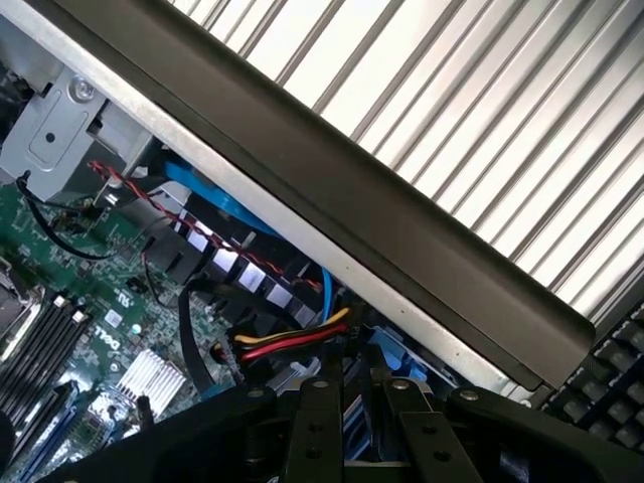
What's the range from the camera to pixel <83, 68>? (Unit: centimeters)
16.8 centimeters.
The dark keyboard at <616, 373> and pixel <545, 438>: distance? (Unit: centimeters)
26.7 centimeters.
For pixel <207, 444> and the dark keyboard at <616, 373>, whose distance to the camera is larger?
The dark keyboard at <616, 373>.
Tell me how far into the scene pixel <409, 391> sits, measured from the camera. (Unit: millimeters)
107 millimeters.
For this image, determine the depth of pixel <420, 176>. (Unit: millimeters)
321 millimeters.
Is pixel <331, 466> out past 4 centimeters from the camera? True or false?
True.
